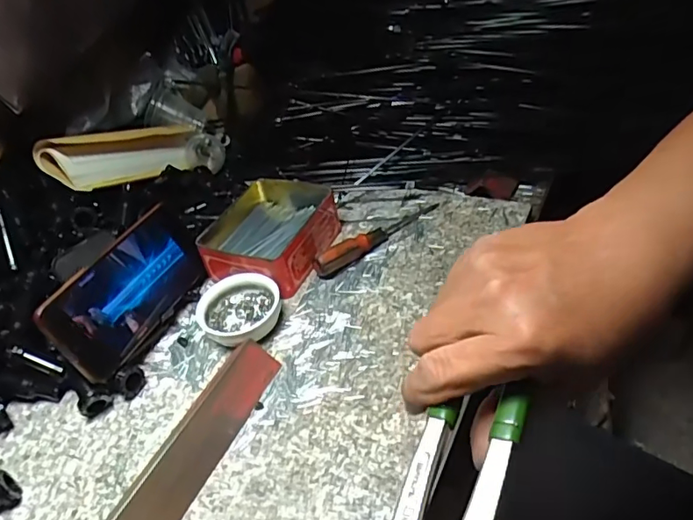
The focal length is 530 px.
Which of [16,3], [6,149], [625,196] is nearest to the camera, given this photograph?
[625,196]

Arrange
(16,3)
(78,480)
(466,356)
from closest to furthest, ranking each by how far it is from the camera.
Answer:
(466,356), (78,480), (16,3)

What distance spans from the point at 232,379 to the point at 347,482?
0.387ft

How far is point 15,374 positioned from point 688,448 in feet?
4.093

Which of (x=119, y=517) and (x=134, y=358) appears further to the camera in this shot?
(x=134, y=358)

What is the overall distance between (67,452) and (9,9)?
1.469 ft

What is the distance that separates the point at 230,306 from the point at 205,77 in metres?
0.421

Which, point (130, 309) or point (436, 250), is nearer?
point (130, 309)

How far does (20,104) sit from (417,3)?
47.1 centimetres

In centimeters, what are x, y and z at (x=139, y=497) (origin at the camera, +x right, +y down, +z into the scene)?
(-13.4, 15.4, 34.2)

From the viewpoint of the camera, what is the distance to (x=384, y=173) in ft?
2.012

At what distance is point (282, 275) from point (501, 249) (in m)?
0.281

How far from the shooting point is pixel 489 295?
22.1cm

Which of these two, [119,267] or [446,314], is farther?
[119,267]

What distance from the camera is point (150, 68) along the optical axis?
28.87 inches

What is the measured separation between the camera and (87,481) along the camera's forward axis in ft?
1.260

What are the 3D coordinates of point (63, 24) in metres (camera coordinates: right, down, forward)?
(-0.317, -0.264, 0.588)

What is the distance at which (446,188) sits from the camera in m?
0.614

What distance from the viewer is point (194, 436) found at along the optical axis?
0.375 m

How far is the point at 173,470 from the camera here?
0.359 meters

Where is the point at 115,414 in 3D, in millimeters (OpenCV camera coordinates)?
(-187, 125, 428)

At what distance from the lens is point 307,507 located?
1.124 ft

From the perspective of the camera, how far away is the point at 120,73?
0.692 m
